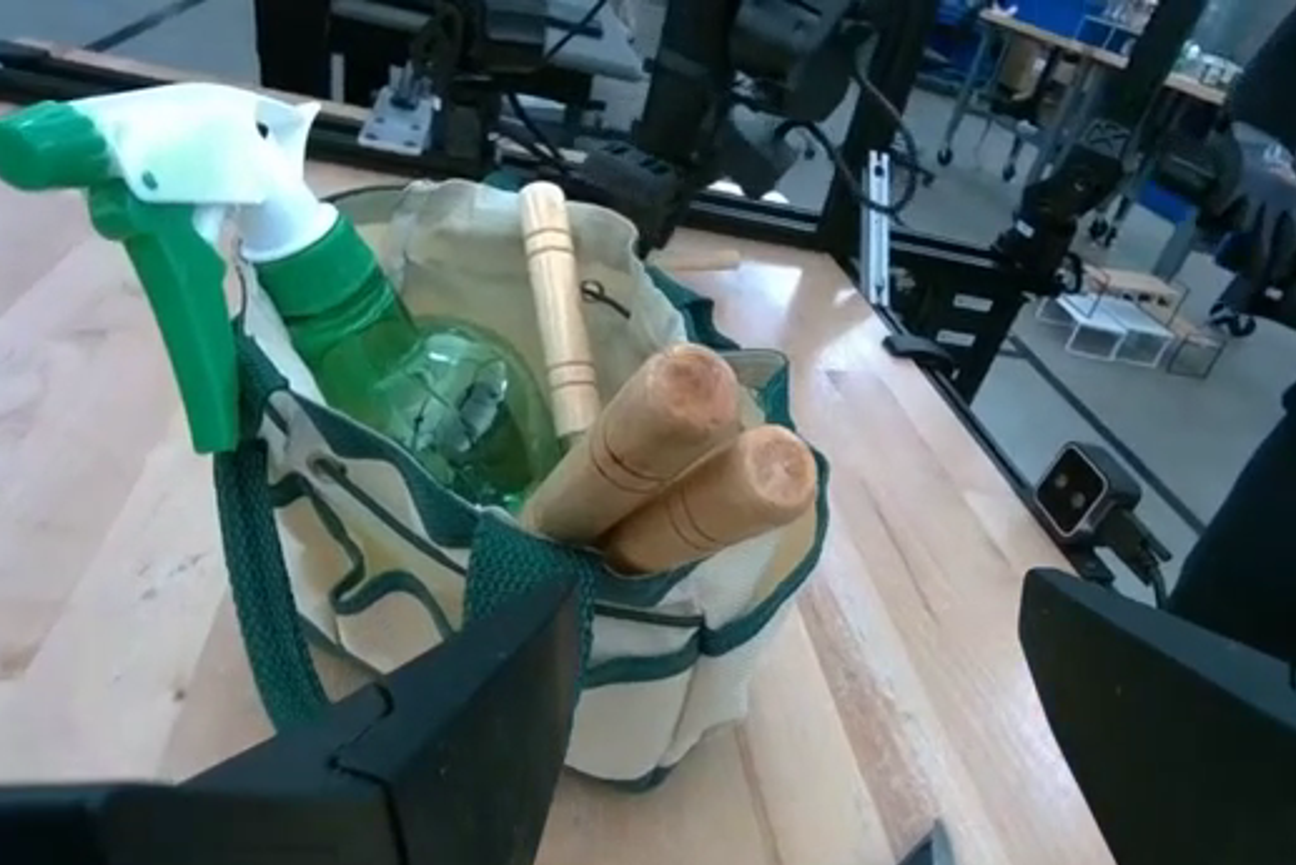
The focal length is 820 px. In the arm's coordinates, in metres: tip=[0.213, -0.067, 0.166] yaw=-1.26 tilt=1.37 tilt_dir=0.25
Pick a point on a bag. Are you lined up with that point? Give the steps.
Bag: pixel (372, 562)
Where the gripper would land, going straight down: below the picture
Gap right in the picture ≈ -0.081 m
Gap up in the picture ≈ 0.076 m
Picture right, in the arm's axes = (cos(yaw), sin(yaw)) = (cos(-1.26), sin(-1.26)) = (0.306, -0.952)
Picture up, in the arm's axes = (-sin(yaw), cos(yaw)) = (0.952, 0.306)
Move = gap right · picture right + gap up · picture up = -0.081 · (0.306, -0.952) + 0.076 · (0.952, 0.306) = (0.048, 0.100) m
Goal = tip + move = (0.213, -0.067) + (0.048, 0.100) = (0.261, 0.033) m
Distance to move = √(0.048² + 0.100²) = 0.111 m
Lined up (within 0.02 m)? 0.111 ≥ 0.02, so no
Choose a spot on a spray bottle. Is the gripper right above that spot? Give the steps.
Spray bottle: pixel (176, 151)
Where the gripper would land, going straight down: below the picture
Gap right in the picture ≈ -0.133 m
Gap up in the picture ≈ 0.098 m
Picture right, in the arm's axes = (cos(yaw), sin(yaw)) = (cos(-1.26), sin(-1.26)) = (0.306, -0.952)
Picture up, in the arm's axes = (-sin(yaw), cos(yaw)) = (0.952, 0.306)
Move = gap right · picture right + gap up · picture up = -0.133 · (0.306, -0.952) + 0.098 · (0.952, 0.306) = (0.053, 0.157) m
Goal = tip + move = (0.213, -0.067) + (0.053, 0.157) = (0.266, 0.090) m
Distance to move = √(0.053² + 0.157²) = 0.166 m
Lined up (within 0.02 m)? 0.166 ≥ 0.02, so no
